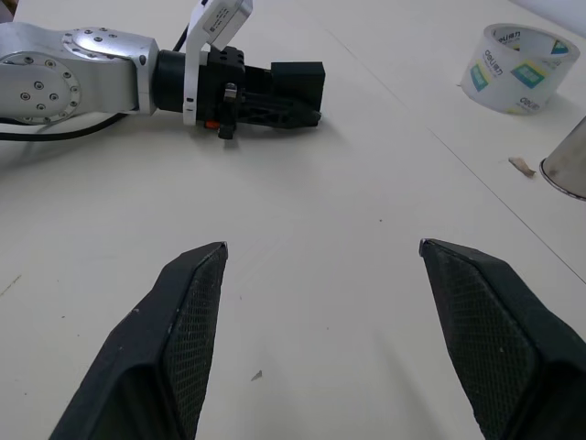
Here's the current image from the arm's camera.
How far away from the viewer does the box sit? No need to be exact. 299 mm.
